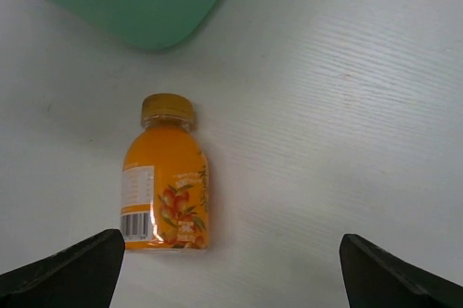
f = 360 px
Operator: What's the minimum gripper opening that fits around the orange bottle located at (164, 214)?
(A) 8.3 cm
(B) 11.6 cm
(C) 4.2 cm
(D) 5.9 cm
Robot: (D)
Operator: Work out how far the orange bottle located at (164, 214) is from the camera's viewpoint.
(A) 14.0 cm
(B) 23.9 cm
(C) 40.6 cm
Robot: (B)
